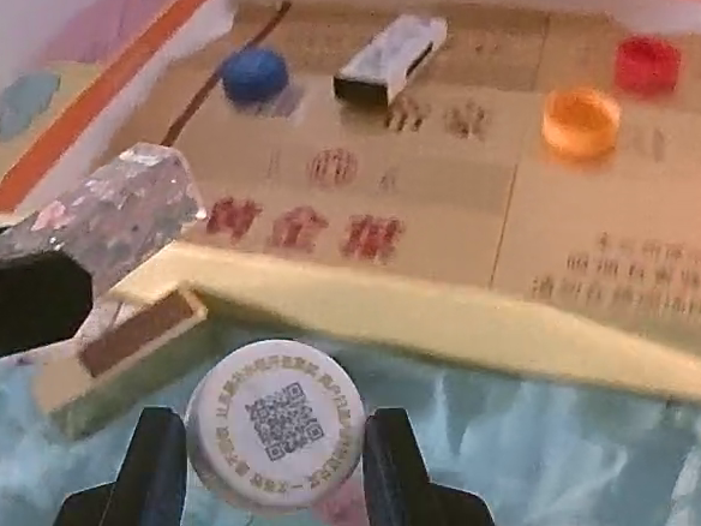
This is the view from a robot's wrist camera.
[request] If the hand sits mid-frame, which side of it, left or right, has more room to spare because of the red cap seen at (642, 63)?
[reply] Left.
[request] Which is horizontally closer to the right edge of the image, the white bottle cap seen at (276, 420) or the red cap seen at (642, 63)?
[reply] The red cap.
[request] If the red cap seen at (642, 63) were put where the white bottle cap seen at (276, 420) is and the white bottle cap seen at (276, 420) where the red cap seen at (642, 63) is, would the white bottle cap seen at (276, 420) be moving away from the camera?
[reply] Yes.
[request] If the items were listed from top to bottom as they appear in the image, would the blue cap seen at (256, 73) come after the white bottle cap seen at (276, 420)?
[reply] No.
